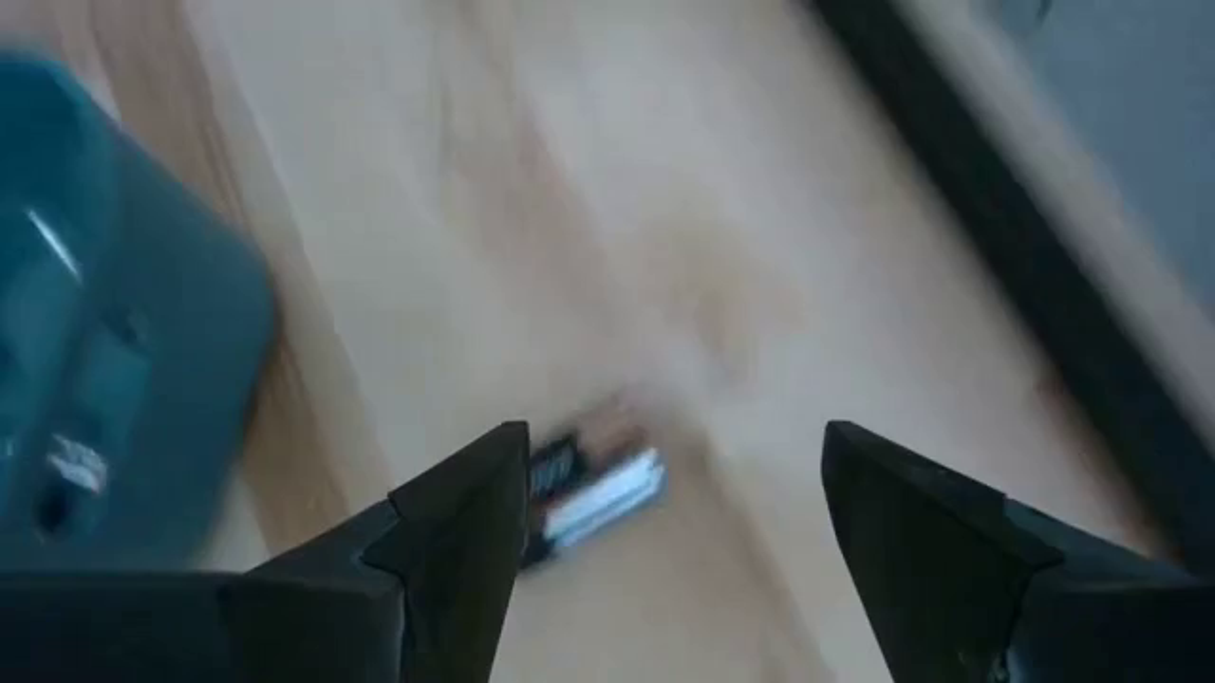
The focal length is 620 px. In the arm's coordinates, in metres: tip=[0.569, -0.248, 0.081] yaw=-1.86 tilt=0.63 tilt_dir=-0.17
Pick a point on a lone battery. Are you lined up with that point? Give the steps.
Lone battery: pixel (593, 498)
Spot straight below the gripper: (673, 471)
Offset right in the image ≈ -0.022 m
Offset up in the image ≈ -0.008 m
Image right, in the arm's axes = (cos(yaw), sin(yaw)) = (cos(-1.86), sin(-1.86)) = (-0.285, -0.958)
Image up, in the arm's axes = (-sin(yaw), cos(yaw)) = (0.958, -0.285)
Move = offset right × image right + offset up × image up = -0.022 × (-0.285, -0.958) + (-0.008) × (0.958, -0.285) = (-0.001, 0.023) m
New position = tip + move = (0.569, -0.248) + (-0.001, 0.023) = (0.568, -0.225) m
Length of the move = √((-0.001)² + 0.023²) = 0.023 m
Lined up (within 0.02 m)? 0.023 ≥ 0.02, so no
